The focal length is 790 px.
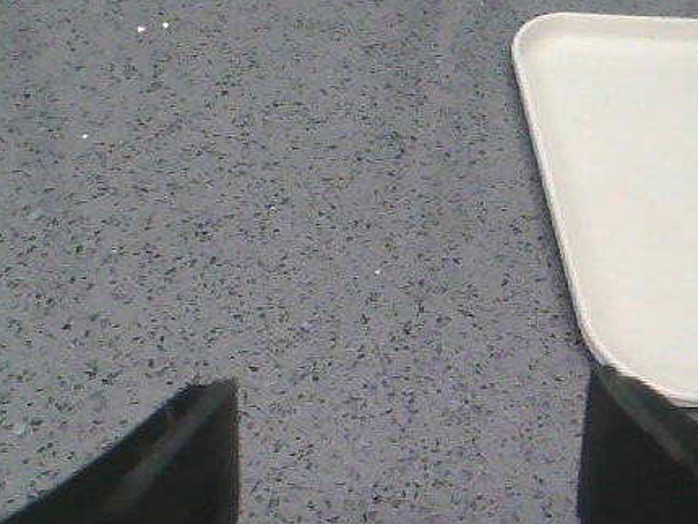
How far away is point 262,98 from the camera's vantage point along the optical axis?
35.7 cm

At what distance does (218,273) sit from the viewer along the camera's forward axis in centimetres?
29.5

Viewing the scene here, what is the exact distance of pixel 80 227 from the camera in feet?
0.997

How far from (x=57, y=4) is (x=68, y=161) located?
107mm

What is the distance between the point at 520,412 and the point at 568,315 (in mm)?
47

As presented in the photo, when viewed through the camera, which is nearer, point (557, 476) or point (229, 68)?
point (557, 476)

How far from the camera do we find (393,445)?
256mm

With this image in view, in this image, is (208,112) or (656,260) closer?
(656,260)

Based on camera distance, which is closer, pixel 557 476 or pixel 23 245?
pixel 557 476

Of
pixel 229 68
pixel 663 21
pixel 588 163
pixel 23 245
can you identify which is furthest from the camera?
pixel 663 21

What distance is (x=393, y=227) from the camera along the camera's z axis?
12.32 inches

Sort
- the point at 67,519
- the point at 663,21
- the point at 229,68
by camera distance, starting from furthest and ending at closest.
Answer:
the point at 663,21
the point at 229,68
the point at 67,519

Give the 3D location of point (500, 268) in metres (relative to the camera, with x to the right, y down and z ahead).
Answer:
(0.059, 0.003, 0.303)

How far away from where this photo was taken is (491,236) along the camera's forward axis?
31.4 cm

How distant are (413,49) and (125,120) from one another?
139mm

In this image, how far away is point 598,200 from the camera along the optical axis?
0.328 metres

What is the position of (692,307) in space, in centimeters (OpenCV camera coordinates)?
(13.1, 1.7, 29.6)

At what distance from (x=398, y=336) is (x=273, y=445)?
58 mm

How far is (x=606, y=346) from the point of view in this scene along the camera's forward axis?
0.281m

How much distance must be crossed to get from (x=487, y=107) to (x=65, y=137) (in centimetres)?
18.2

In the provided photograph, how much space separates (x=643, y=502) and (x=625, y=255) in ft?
0.749

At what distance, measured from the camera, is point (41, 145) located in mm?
329

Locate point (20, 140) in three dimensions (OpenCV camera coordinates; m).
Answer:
(-0.130, -0.049, 0.330)
